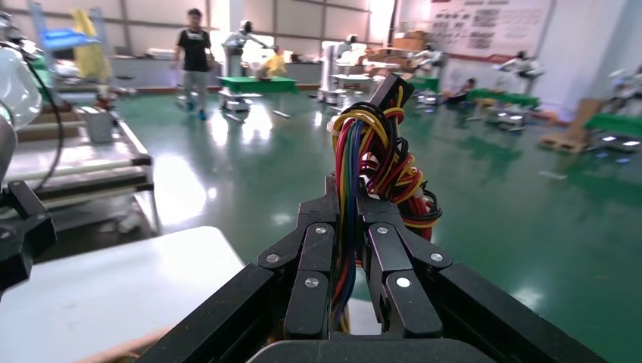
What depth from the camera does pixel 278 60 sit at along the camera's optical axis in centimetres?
618.5

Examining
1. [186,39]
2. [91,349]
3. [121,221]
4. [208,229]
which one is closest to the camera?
[91,349]

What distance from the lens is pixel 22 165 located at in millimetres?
1213

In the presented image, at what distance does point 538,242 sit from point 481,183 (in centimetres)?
103.6

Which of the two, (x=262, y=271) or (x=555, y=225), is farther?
(x=555, y=225)

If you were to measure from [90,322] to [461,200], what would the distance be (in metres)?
2.89

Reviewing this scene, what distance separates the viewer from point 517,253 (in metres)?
2.32

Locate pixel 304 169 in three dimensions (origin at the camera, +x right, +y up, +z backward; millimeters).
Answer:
(-188, 162, -3333)

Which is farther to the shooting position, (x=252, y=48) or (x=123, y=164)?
(x=252, y=48)

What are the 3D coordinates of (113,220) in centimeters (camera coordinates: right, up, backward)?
(-106.2, -17.9, -165.6)

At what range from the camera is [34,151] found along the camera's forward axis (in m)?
1.37

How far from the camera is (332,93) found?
252.03 inches

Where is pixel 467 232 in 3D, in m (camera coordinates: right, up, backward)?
(1.110, -0.366, -2.538)

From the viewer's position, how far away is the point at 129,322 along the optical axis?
75.0 centimetres

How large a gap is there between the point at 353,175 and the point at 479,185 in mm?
3585

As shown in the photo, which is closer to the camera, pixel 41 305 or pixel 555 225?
pixel 41 305

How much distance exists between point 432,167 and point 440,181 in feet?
1.30

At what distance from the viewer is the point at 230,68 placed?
5648 mm

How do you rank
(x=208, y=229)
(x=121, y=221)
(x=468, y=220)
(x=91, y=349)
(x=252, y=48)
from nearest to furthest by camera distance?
(x=91, y=349) < (x=208, y=229) < (x=121, y=221) < (x=468, y=220) < (x=252, y=48)

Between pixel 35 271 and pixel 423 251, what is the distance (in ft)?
3.75

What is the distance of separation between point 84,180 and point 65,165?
139 millimetres

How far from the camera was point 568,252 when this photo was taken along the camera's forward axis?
2.39 meters

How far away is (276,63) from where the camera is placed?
6.16 metres
